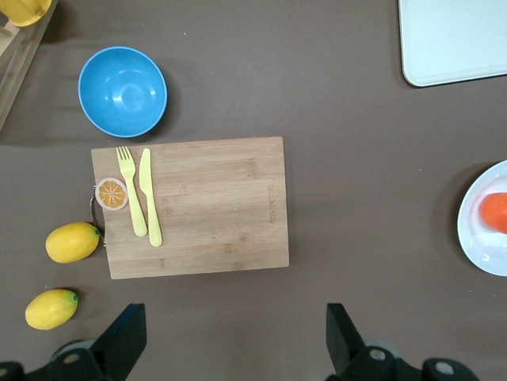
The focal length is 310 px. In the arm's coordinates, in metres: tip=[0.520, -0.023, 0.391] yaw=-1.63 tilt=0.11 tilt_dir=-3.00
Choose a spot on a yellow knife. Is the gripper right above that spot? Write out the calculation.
Yellow knife: pixel (145, 167)
Spot straight below the gripper: (244, 186)
Gap right in the picture ≈ -0.170 m
Gap up in the picture ≈ 0.039 m
Picture right, in the arm's axes = (cos(yaw), sin(yaw)) = (cos(-1.63), sin(-1.63)) = (-0.059, -0.998)
Picture up, in the arm's axes = (-sin(yaw), cos(yaw)) = (0.998, -0.059)
Move = gap right · picture right + gap up · picture up = -0.170 · (-0.059, -0.998) + 0.039 · (0.998, -0.059) = (0.049, 0.167) m
Goal = tip + move = (0.520, -0.023) + (0.049, 0.167) = (0.569, 0.144) m
Length of the move = √(0.049² + 0.167²) = 0.174 m
Lined up (within 0.02 m)? 0.174 ≥ 0.02, so no
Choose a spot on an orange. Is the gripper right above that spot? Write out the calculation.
Orange: pixel (112, 198)
Spot straight below the gripper: (244, 186)
Gap right in the picture ≈ -0.231 m
Gap up in the picture ≈ -0.013 m
Picture right, in the arm's axes = (cos(yaw), sin(yaw)) = (cos(-1.63), sin(-1.63)) = (-0.059, -0.998)
Picture up, in the arm's axes = (-sin(yaw), cos(yaw)) = (0.998, -0.059)
Move = gap right · picture right + gap up · picture up = -0.231 · (-0.059, -0.998) + (-0.013) · (0.998, -0.059) = (0.001, 0.231) m
Goal = tip + move = (0.520, -0.023) + (0.001, 0.231) = (0.521, 0.208) m
Length of the move = √(0.001² + 0.231²) = 0.231 m
Lined up (within 0.02 m)? 0.231 ≥ 0.02, so no
